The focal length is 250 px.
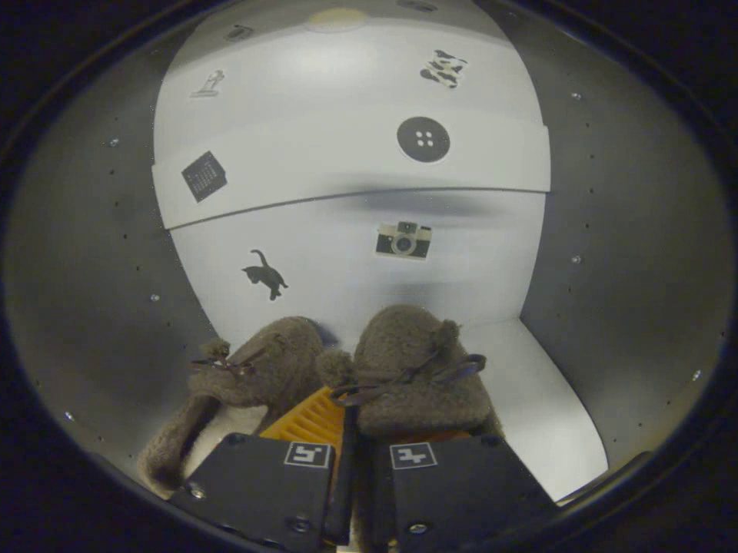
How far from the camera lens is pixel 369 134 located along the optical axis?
0.487 feet

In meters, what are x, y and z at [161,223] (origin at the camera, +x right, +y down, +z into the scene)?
(-0.182, -0.057, 0.161)

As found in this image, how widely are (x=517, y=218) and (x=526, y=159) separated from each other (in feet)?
0.198

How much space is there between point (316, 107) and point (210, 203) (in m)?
0.117

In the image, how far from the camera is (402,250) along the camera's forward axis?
7.62 inches

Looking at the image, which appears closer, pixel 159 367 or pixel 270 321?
pixel 159 367

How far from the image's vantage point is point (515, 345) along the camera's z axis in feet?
0.676

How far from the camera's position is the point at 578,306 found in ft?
0.485

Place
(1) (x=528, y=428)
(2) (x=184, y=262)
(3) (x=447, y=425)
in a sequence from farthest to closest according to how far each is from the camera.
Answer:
(2) (x=184, y=262), (1) (x=528, y=428), (3) (x=447, y=425)

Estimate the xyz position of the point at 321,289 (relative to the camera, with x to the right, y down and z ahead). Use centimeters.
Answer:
(-4.0, 1.2, 20.8)

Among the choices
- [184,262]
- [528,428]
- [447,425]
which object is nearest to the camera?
[447,425]

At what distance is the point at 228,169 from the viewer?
6.02 inches

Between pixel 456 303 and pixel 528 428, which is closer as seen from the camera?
pixel 528 428

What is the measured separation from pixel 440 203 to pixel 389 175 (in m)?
0.044

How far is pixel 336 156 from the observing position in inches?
6.13

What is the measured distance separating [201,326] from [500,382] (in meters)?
0.283

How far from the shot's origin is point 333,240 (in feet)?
0.613

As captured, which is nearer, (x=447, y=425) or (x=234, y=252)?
(x=447, y=425)

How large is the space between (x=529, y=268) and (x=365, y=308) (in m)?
0.164

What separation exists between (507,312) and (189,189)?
32.7 centimetres

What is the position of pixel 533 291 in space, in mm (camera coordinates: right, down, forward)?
(164, 15, 212)

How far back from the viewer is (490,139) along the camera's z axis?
148 mm

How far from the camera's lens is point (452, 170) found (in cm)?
16.2
